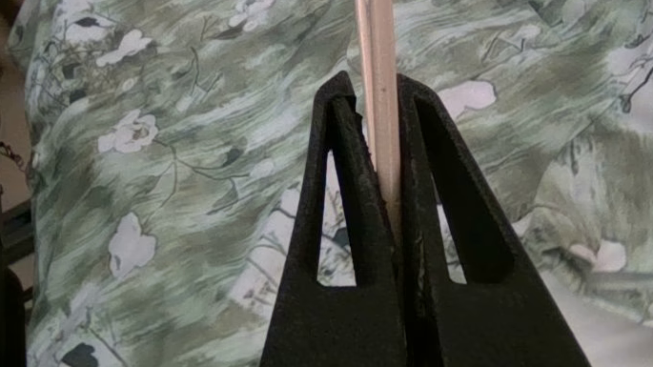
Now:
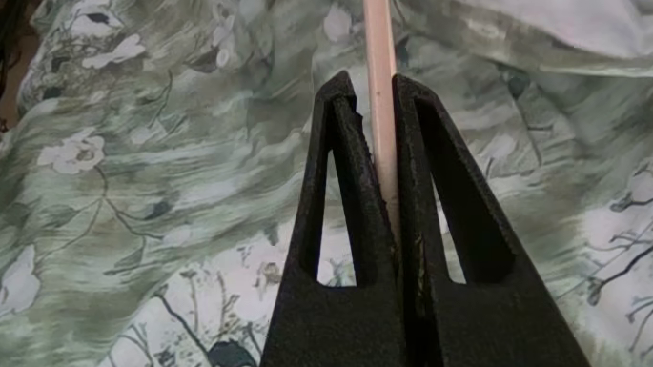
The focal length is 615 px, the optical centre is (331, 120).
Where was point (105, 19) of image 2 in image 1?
[94, 21]
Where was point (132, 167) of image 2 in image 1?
[189, 131]
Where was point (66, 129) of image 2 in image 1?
[109, 118]
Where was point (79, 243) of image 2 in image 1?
[173, 199]
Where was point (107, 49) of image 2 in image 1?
[111, 48]
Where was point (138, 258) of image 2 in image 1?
[234, 195]
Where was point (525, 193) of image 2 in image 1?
[549, 55]
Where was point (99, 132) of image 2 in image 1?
[147, 111]
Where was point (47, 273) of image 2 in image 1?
[157, 228]
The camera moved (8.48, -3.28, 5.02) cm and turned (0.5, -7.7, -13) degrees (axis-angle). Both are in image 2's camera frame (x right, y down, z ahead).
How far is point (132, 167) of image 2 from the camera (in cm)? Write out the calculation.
In image 1: (189, 131)
Lens distortion: small
With the camera's turn undone = (189, 131) rotated by (-0.5, 7.7, 13) degrees = (274, 114)
Shift in x = 274 - 132 = 142 px
Pixels from centre = 274 - 331 = -57 px
Depth = (focal length × move right - pixels from centre × move ahead) / shift = (615 × 8.48 - (-57) × 5.02) / 142 = (5215.2 - (-286.14)) / 142 = 5501.34 / 142 = 38.7 cm
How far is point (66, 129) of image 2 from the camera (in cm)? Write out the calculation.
In image 1: (109, 118)
Lens distortion: small
With the camera's turn undone = (109, 118) rotated by (-0.5, 7.7, 13) degrees = (203, 84)
Shift in x = 203 - 66 = 137 px
Pixels from centre = 203 - 331 = -128 px
Depth = (focal length × move right - pixels from centre × move ahead) / shift = (615 × 8.48 - (-128) × 5.02) / 137 = (5215.2 - (-642.56)) / 137 = 5857.76 / 137 = 42.8 cm
